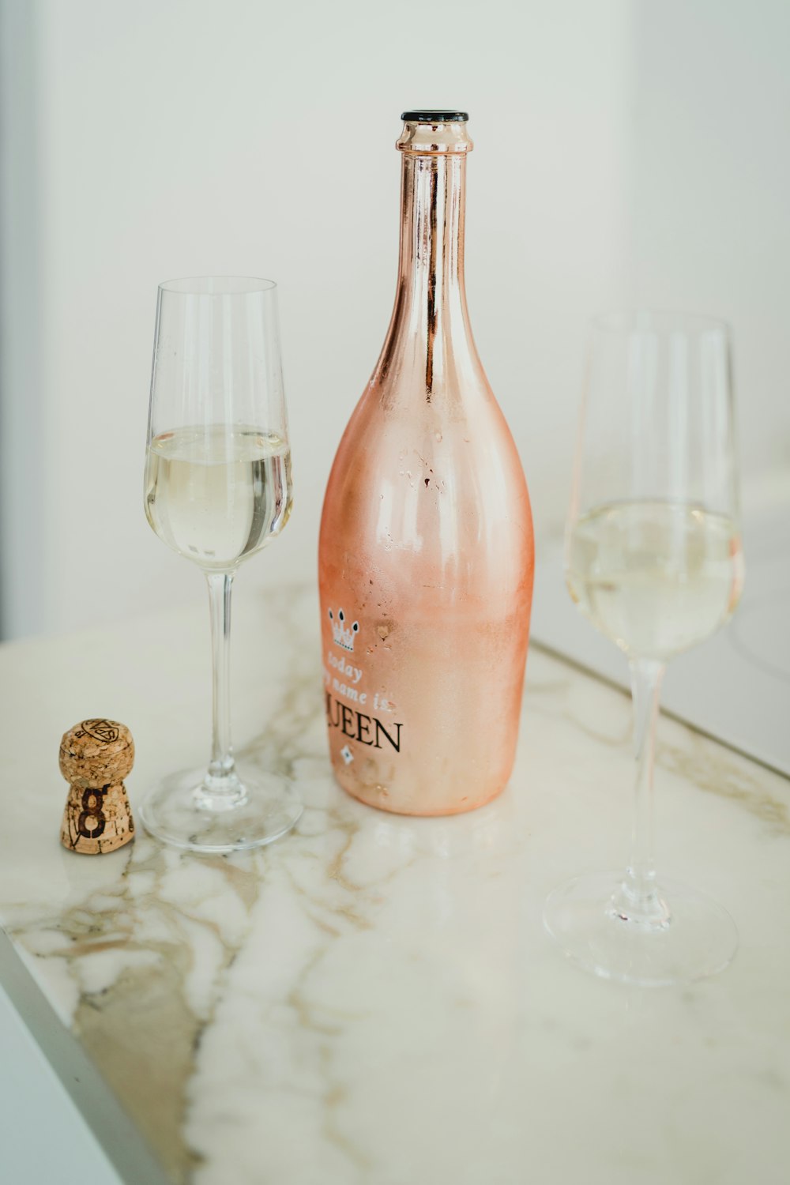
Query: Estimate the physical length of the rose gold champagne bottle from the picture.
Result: Probably 277 mm.
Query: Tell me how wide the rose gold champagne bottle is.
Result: About 82 mm, judging by the image.
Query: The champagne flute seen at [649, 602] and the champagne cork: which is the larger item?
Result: Probably the champagne flute.
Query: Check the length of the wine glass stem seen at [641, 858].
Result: It comes to about 96 mm.
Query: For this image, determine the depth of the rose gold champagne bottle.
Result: 749 mm or so.
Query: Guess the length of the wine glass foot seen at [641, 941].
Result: Looks like 73 mm.
